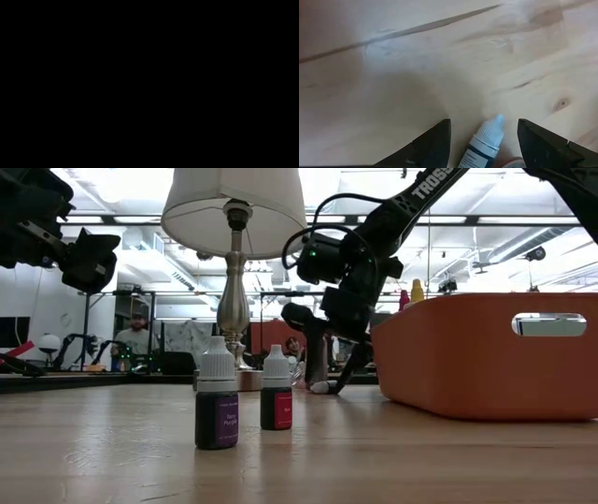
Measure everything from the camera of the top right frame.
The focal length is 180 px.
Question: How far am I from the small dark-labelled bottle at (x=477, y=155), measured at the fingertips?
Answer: It's 17 millimeters.

